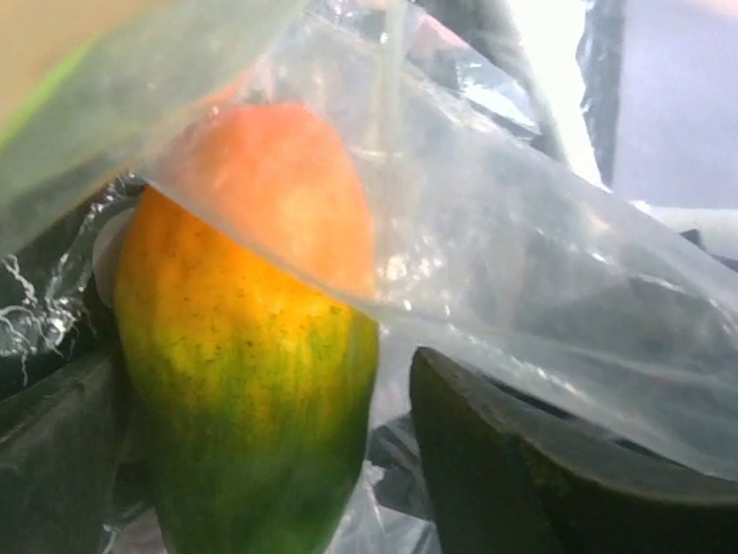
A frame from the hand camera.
How far away does pixel <210, 424> sit from the point where this was shot? In inches, please. Roughly is fine. Answer: Estimated at 5 in.
Between pixel <6, 433> and pixel <287, 501>, which is nearer the lens? Answer: Looks like pixel <6, 433>.
Can you tell how far pixel <286, 294> is from the camera? In inches, please. Roughly is fine. Answer: Roughly 5 in from the viewpoint.
Along the viewing direction, how far away is pixel <32, 242>? In inches, please. Roughly is fine. Answer: Around 5 in.
Find the depth of pixel <266, 484>. In inches, please. Roughly is fine. Answer: Close to 5 in.
Distance of pixel <79, 544> from the lens? In inches, please. Roughly is fine. Answer: Depth: 4 in.
